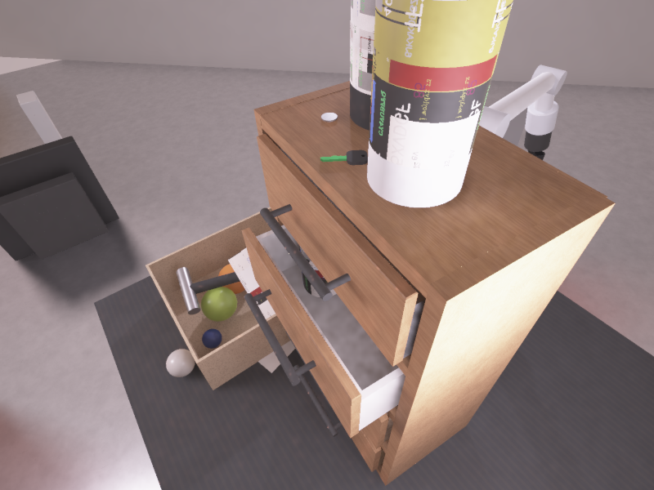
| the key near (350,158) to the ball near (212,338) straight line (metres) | 0.595 |
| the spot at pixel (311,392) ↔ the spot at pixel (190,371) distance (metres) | 0.275 |
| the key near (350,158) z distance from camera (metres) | 0.378 |
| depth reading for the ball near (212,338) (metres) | 0.822 |
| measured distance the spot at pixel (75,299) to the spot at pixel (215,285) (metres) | 1.387 |
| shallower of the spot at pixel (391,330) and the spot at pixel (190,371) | spot at pixel (391,330) |
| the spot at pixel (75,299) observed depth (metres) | 1.840 |
